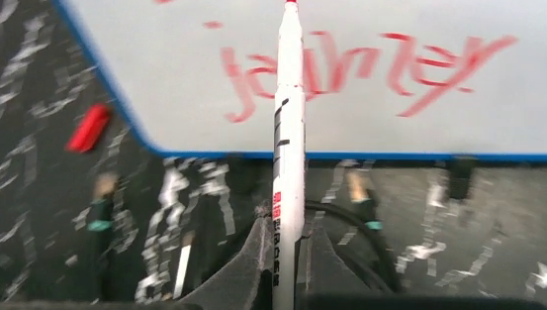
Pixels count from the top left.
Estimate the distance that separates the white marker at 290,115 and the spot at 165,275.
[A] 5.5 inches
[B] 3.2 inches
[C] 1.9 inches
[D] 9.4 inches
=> D
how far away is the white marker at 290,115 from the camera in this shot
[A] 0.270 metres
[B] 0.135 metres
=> B
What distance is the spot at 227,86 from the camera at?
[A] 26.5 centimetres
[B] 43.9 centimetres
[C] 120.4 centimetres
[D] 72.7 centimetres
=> A
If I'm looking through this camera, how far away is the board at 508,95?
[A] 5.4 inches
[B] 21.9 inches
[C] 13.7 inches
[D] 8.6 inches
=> D
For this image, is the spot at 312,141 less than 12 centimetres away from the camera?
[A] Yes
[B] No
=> B
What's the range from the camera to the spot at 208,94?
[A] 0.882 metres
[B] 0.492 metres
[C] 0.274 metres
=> C
